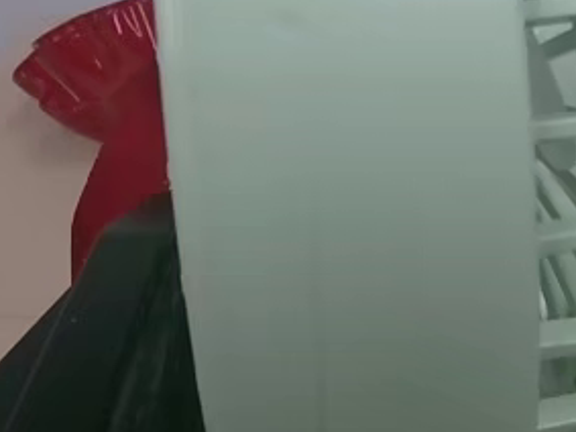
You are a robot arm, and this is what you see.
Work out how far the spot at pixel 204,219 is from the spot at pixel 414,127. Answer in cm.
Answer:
It's about 1.6 cm.
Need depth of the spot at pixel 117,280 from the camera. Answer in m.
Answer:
Depth: 0.070 m.
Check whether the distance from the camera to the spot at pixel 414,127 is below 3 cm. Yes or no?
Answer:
No
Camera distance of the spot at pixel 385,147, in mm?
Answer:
Depth: 55 mm.
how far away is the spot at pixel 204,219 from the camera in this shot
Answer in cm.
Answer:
Around 5.7 cm.
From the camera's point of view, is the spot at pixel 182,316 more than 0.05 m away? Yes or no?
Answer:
Yes
